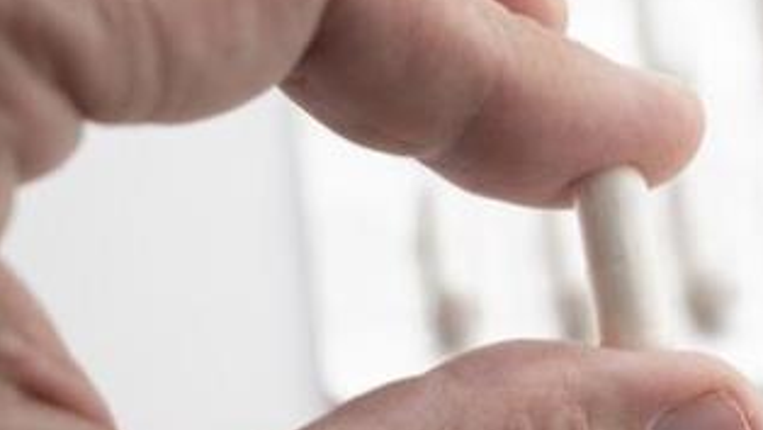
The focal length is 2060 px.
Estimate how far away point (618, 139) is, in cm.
18.9
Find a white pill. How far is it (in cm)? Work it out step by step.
Position in the image: (623, 258)
Edges: (608, 171), (635, 348)
Apparent size = √((635 - 608)² + (348 - 171)²) = 179 px
Real size ≈ 1.6 cm
Distance = focal length × real size / apparent size = 2060 × 1.6 / 179 = 18.4 cm
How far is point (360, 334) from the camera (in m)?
0.259
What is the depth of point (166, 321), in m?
0.262
